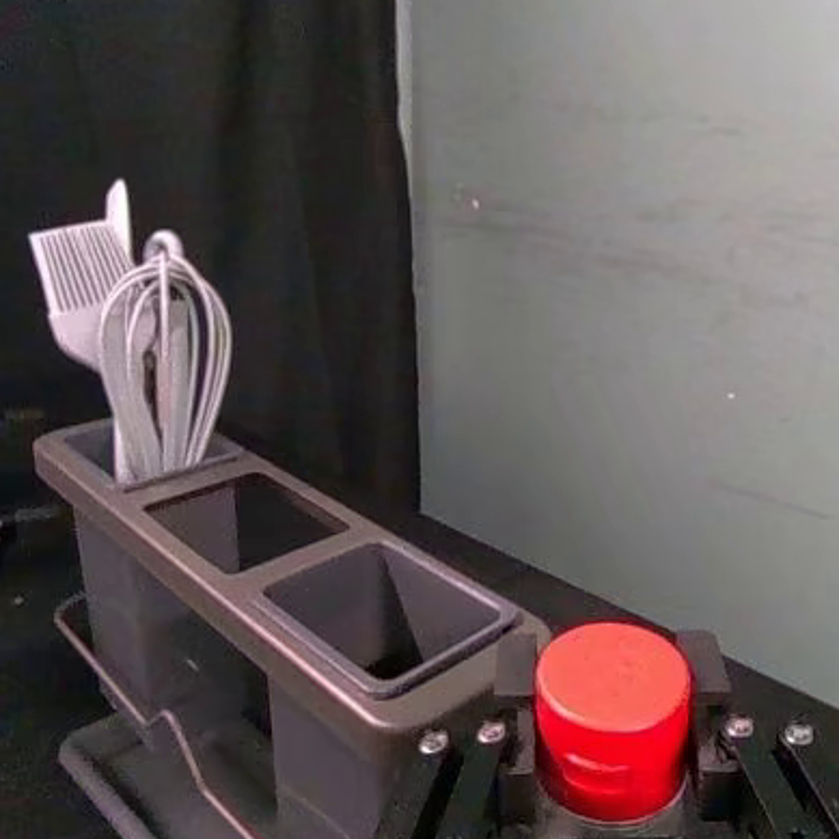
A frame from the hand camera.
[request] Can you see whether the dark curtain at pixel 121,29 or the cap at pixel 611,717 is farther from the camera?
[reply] The dark curtain
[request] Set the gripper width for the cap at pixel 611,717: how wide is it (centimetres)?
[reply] About 2.4 centimetres
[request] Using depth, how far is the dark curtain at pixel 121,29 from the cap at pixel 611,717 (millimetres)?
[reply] About 862 millimetres
